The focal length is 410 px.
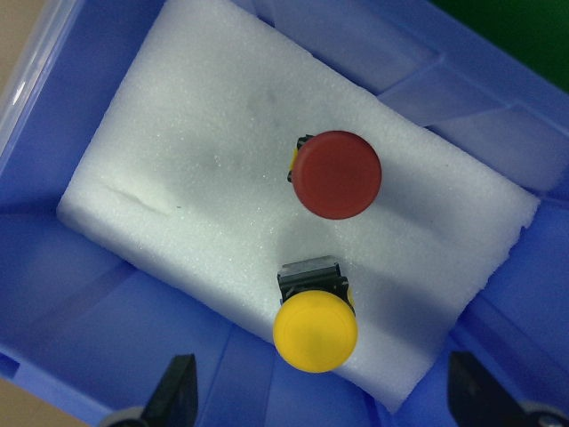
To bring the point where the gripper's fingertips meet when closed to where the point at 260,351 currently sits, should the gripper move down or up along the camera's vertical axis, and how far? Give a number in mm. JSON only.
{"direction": "down", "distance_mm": 28}

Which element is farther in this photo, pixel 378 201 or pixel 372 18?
pixel 378 201

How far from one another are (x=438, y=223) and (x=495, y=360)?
8.2cm

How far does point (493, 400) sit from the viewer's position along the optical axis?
111 millimetres

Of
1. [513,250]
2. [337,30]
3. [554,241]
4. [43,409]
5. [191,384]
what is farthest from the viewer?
[43,409]

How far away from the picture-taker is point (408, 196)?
25.1cm

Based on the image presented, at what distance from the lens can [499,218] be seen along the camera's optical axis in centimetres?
25.2

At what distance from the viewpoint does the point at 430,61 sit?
0.493 feet

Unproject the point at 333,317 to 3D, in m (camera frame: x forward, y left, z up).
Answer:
(0.185, -0.021, -0.046)

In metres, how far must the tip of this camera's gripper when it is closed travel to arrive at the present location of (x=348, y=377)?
0.12

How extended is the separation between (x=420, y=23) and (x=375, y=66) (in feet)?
0.19

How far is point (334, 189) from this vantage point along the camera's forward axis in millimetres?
175

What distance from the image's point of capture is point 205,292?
0.26 m

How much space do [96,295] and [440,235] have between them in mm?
202

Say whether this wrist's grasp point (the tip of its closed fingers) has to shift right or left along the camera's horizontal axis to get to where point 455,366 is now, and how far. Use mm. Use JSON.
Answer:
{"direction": "right", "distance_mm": 44}

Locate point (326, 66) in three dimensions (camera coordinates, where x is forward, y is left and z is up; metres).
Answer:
(0.241, -0.023, 0.087)

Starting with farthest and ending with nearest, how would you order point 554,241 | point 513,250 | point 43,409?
point 43,409 → point 513,250 → point 554,241

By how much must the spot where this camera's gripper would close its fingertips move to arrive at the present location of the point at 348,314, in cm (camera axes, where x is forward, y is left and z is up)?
(2.6, -1.5, 1.3)

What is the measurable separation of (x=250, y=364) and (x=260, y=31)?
0.636 ft

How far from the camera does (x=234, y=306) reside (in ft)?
0.87

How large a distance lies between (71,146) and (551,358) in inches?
10.97

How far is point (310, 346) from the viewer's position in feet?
0.61

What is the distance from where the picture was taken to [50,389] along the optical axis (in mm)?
163

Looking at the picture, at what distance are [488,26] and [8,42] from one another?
0.29 m

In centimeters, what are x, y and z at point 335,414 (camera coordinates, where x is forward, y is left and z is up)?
(24.6, -2.9, -11.9)

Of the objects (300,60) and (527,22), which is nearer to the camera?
(527,22)
